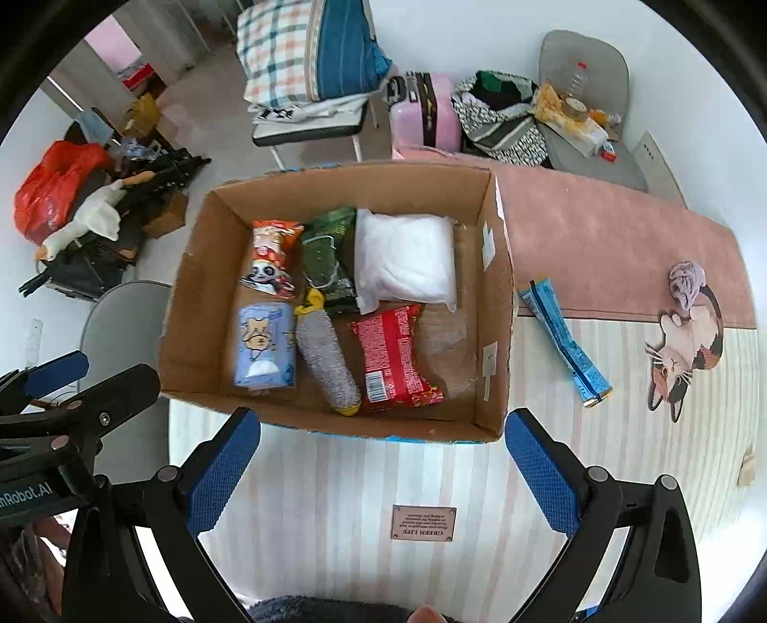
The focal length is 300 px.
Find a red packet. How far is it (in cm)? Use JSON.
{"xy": [392, 379], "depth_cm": 28.3}
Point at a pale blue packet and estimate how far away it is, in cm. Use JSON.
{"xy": [267, 325], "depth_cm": 32.0}
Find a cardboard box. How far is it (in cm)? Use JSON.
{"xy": [171, 219], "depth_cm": 131.8}
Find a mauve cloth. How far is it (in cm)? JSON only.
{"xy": [605, 243], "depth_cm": 32.8}
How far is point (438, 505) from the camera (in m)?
0.290
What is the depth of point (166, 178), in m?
1.221
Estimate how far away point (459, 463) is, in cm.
29.9
